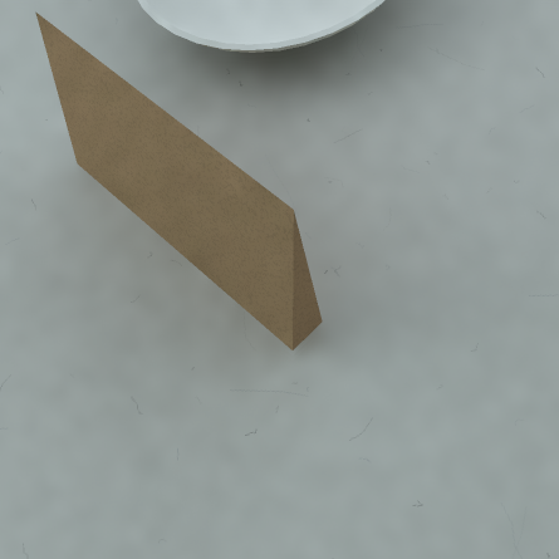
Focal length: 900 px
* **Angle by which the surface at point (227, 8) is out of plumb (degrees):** 90°
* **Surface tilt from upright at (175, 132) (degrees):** 11°
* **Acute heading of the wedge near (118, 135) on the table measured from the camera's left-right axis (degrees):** 45°
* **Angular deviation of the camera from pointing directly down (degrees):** 29°
